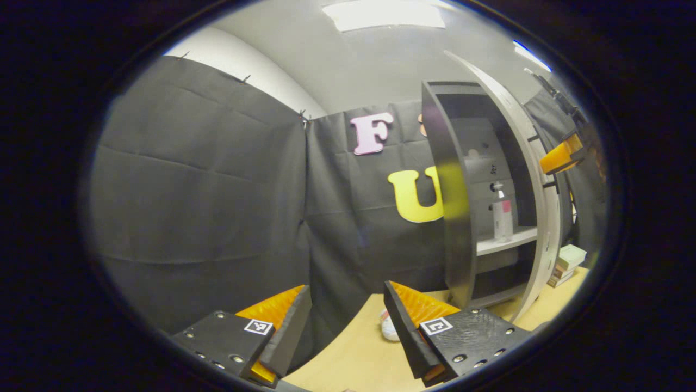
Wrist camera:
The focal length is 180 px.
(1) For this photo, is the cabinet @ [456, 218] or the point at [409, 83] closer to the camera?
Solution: the cabinet @ [456, 218]
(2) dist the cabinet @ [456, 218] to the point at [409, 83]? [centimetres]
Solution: 273.4cm
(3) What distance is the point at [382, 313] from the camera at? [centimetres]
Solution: 50.3cm
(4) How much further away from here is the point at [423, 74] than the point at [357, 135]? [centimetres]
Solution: 66.1cm
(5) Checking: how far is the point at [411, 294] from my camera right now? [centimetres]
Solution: 11.1cm
